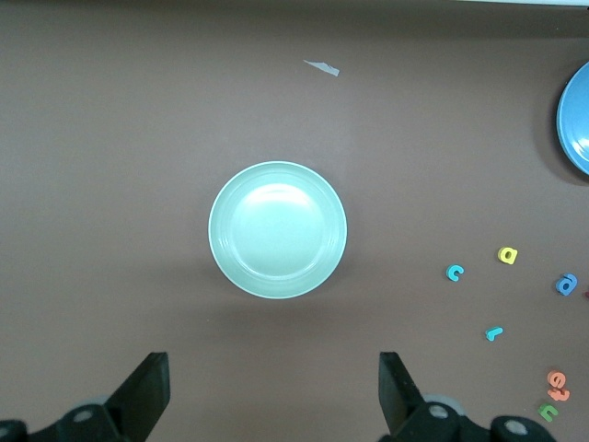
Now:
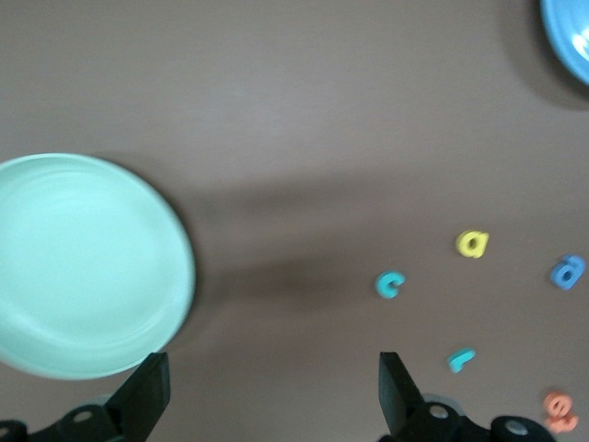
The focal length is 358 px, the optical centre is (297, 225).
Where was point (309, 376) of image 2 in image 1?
[395, 327]
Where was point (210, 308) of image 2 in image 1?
[343, 269]
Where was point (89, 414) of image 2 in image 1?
on the gripper
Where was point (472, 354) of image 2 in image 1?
[501, 330]
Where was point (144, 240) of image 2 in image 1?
[317, 219]
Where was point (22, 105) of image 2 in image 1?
[266, 132]
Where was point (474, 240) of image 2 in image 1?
[508, 253]
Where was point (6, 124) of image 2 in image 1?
[255, 141]
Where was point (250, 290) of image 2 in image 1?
[370, 262]
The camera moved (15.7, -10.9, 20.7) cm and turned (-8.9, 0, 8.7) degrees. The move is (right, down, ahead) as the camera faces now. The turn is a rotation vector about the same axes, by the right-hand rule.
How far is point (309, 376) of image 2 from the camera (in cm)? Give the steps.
In image 1: (395, 327)
Lens distortion: small
Without the rotation = (395, 327) rotated by (8.9, 0, -8.7) degrees = (402, 254)
Shift in y = 254 - 376 = -122 px
Pixels from centre = 254 - 225 = 29 px
Depth = (focal length * move down - pixels from centre * move ahead) / shift = (358 * (-10.9) - 29 * 20.7) / (-122) = (-3902.2 - 600.3) / (-122) = -4502.5 / (-122) = 36.9 cm
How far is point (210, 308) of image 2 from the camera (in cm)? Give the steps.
In image 1: (343, 269)
Lens distortion: small
Without the rotation = (343, 269) rotated by (8.9, 0, -8.7) degrees = (345, 206)
Shift in x = 345 - 210 = 135 px
Pixels from centre = 345 - 297 = 48 px
Depth = (focal length * move right - pixels from centre * move ahead) / shift = (358 * 15.7 - 48 * 20.7) / 135 = (5620.6 - 993.6) / 135 = 4627 / 135 = 34.3 cm
